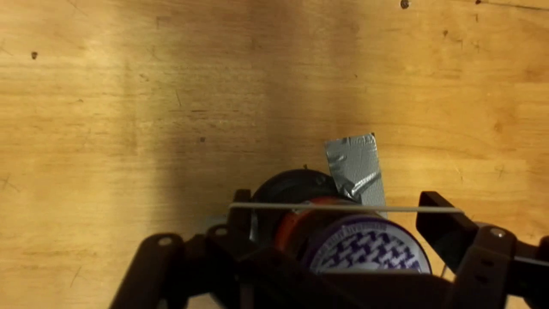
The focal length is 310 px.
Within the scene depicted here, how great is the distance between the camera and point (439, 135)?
0.297m

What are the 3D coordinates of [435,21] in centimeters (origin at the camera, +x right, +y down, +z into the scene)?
(14.7, -12.5, 29.0)

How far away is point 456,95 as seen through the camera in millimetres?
297

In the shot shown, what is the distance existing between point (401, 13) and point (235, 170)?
8.09 inches

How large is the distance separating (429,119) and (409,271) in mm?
232

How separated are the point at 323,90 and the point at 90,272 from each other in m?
0.245

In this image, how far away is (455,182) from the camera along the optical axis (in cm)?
30.0

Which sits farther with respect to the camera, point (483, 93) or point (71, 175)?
point (483, 93)

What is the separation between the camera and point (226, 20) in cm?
26.3

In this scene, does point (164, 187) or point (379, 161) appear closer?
point (164, 187)

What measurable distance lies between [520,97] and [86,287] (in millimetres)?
425

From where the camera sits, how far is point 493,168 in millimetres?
306

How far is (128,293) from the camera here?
0.277 ft

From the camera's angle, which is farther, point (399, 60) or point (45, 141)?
point (399, 60)

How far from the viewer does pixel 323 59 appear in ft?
0.908

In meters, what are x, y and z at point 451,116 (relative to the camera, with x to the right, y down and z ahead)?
(0.166, -0.038, 0.297)

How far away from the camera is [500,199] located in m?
0.307
